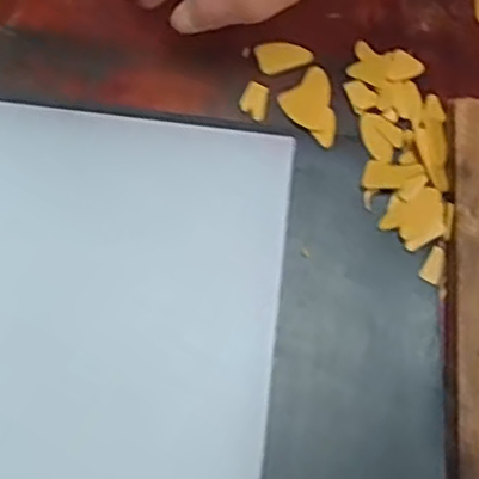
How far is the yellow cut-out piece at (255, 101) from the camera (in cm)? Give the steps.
Endpoints: (266, 86), (250, 119)
Physical span ≈ 2.7 cm
Span in pixels = sqrt((266 - 250)^2 + (119 - 86)^2) = 37 px
Focal length ≈ 770 px
Distance from the camera = focal length * physical span / span in pixels = 770 * 2.7 / 37 = 56.2 cm
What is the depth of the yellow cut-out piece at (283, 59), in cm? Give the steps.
Endpoints: (258, 67), (312, 52)
Physical span ≈ 4.2 cm
Span in pixels = sqrt((312 - 258)^2 + (67 - 52)^2) = 56 px
Distance from the camera = focal length * physical span / span in pixels = 770 * 4.2 / 56 = 57.8 cm
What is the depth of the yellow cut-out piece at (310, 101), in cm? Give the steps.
Endpoints: (281, 93), (330, 147)
Physical span ≈ 5.3 cm
Span in pixels = sqrt((330 - 281)^2 + (147 - 93)^2) = 73 px
Distance from the camera = focal length * physical span / span in pixels = 770 * 5.3 / 73 = 55.9 cm
